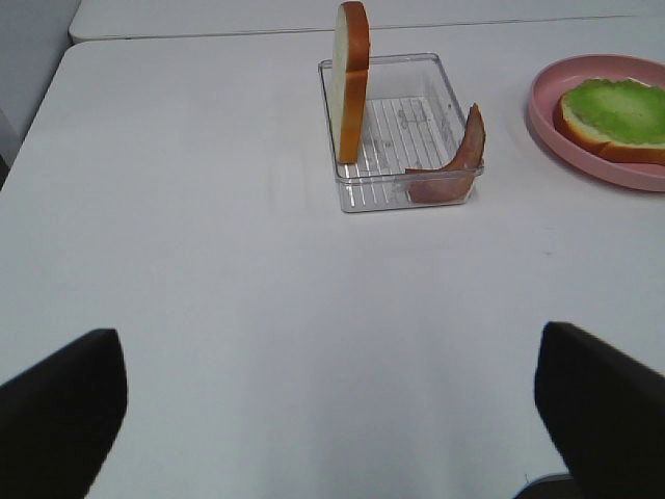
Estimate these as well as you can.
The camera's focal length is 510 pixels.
**Question:** What's the horizontal offset of the bread slice at 345,103 from the tool tip in this view?
**Answer:** 1.9 centimetres to the right

**Question:** How far must you still advance to be level with the bread slice at 345,103?
**Answer:** ~38.0 centimetres

